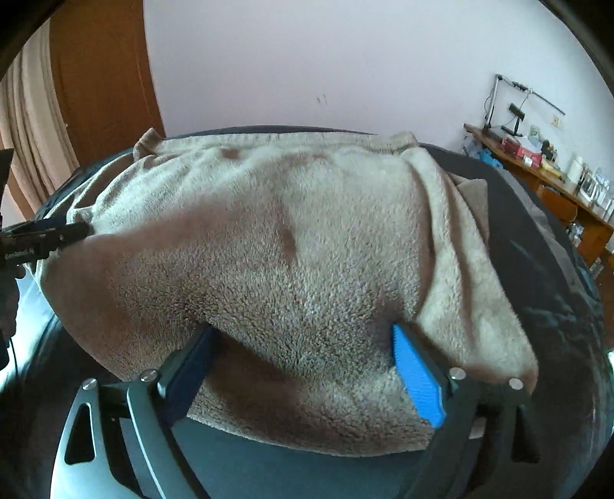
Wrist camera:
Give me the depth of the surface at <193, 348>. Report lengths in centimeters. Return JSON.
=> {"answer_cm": 8.1}
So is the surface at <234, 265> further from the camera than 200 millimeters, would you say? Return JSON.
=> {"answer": false}
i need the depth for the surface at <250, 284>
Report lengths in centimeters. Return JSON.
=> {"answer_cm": 10.5}
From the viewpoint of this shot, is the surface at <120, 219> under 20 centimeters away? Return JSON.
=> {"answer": true}
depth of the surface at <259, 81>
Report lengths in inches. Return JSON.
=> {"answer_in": 43.2}
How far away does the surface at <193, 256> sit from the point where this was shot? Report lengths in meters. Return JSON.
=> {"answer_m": 0.110}
